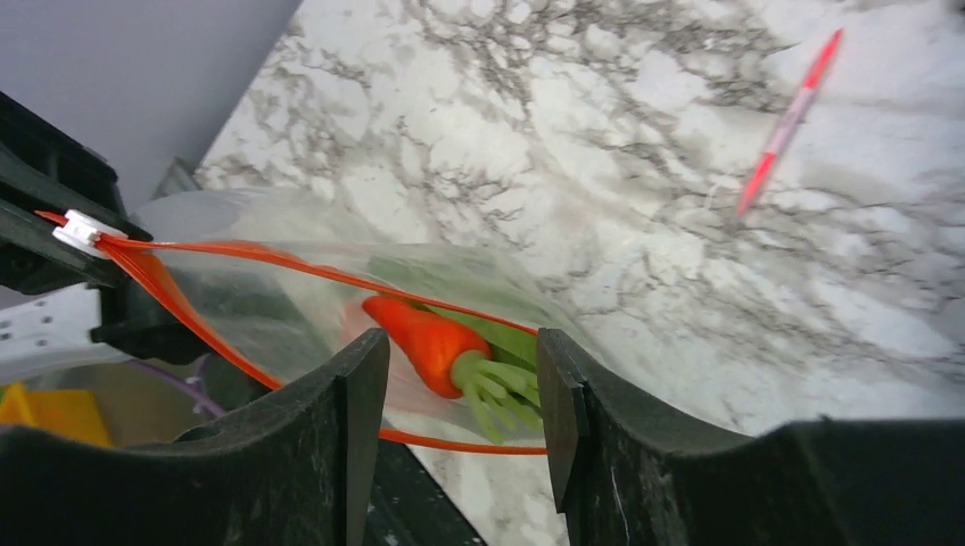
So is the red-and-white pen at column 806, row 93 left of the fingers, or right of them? right
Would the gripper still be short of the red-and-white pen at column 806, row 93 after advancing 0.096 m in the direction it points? yep
